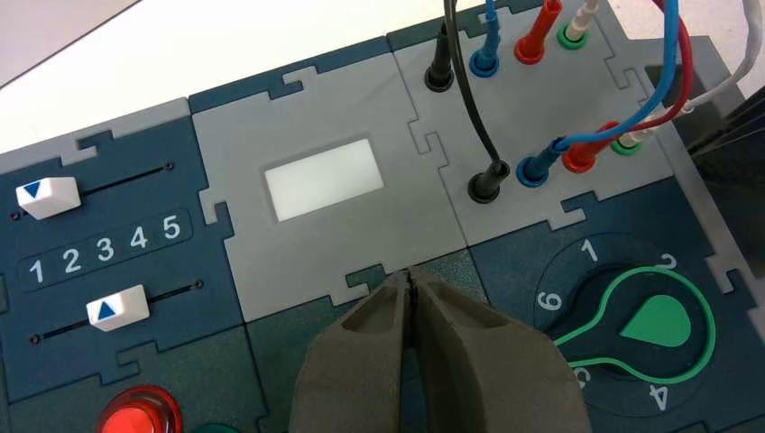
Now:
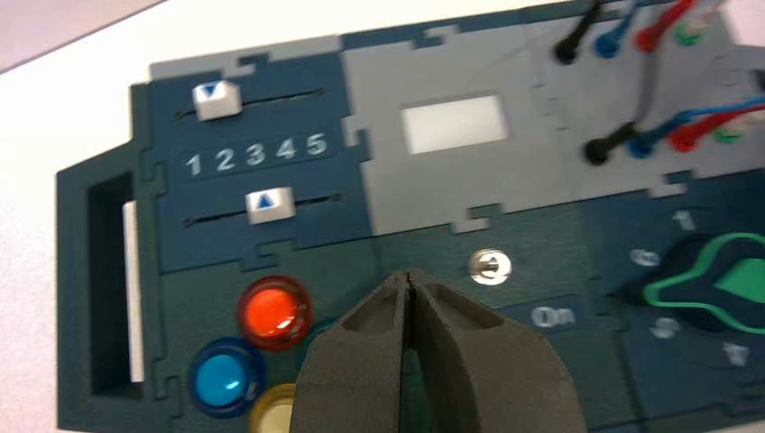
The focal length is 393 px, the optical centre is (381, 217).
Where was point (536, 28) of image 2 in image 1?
[402, 55]
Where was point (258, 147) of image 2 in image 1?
[107, 240]
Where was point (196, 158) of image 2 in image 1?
[38, 263]
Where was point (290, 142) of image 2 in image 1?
[141, 229]
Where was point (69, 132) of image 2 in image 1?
out of view
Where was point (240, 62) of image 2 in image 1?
[79, 145]
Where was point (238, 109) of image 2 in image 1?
[77, 201]
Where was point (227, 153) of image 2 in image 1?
[74, 252]
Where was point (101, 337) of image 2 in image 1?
out of view
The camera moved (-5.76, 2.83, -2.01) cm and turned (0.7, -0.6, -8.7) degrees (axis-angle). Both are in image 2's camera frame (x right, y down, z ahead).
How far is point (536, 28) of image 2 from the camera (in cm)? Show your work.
Match in image 1: (402, 55)
Lens distortion: small
Corrected for the turn = (402, 55) rotated by (-0.7, 0.6, 8.7) degrees = (430, 66)
Disparity in x = 430 - 536 = -106 px
Pixels from centre = 430 - 381 = 49 px
Depth = (focal length * move right - pixels from centre * move ahead) / disparity = (393 * (-5.76) - 49 * (-2.01)) / (-106) = (-2263.68 - (-98.49)) / (-106) = -2165.19 / (-106) = 20.4 cm
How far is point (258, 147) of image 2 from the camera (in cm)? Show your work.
Match in image 1: (107, 240)
Lens distortion: small
Corrected for the turn = (107, 240) rotated by (-0.7, 0.6, 8.7) degrees = (112, 203)
Disparity in x = 112 - 258 = -146 px
Pixels from centre = 112 - 381 = -269 px
Depth = (focal length * move right - pixels from centre * move ahead) / disparity = (393 * (-5.76) - (-269) * (-2.01)) / (-146) = (-2263.68 - 540.69) / (-146) = -2804.37 / (-146) = 19.2 cm
